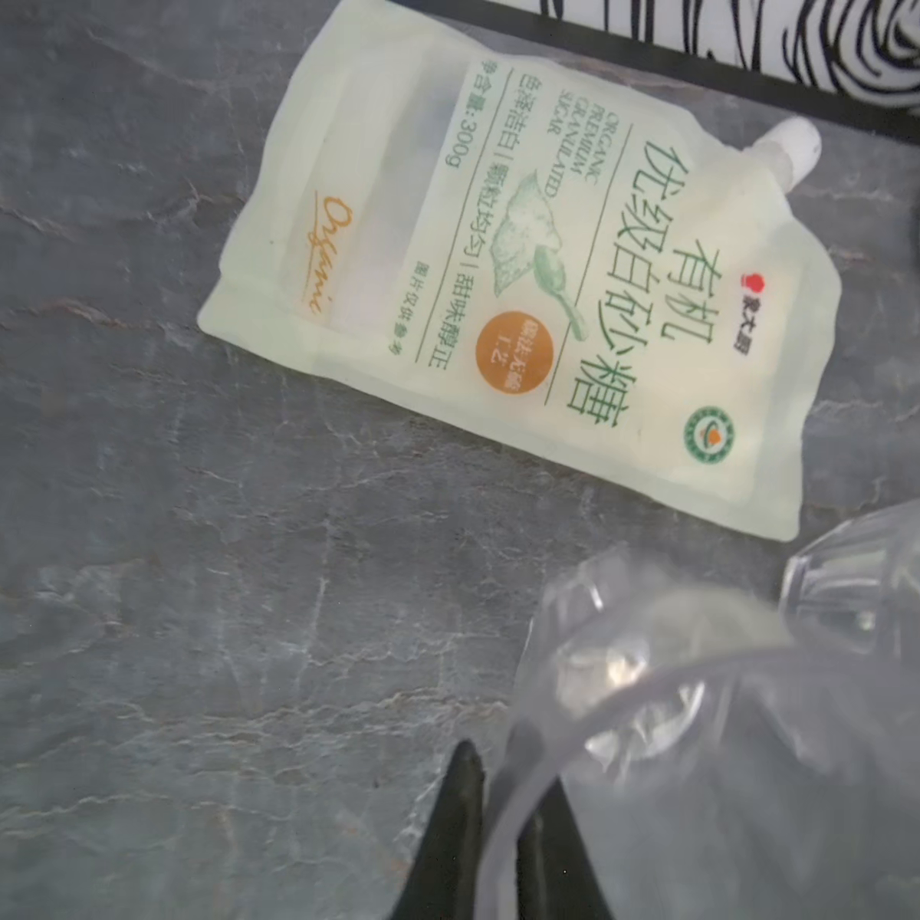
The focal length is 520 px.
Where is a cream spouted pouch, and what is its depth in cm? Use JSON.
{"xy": [504, 247], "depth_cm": 17.3}
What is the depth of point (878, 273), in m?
0.20
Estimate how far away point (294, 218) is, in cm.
17.1
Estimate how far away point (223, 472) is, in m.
0.17
